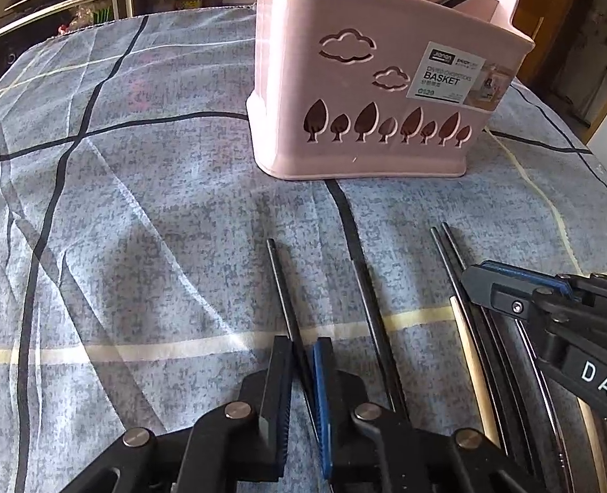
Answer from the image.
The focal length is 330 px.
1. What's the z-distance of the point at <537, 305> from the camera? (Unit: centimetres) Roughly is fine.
Maybe 10 centimetres.
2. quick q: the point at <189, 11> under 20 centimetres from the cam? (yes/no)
No
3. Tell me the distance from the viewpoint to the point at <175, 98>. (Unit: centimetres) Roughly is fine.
Around 21 centimetres.
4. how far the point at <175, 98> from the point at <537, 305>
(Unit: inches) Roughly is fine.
approx 10 inches
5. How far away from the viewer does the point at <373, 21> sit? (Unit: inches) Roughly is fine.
Estimated at 4 inches.
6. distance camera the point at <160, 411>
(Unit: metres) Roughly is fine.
Maybe 0.10 metres.
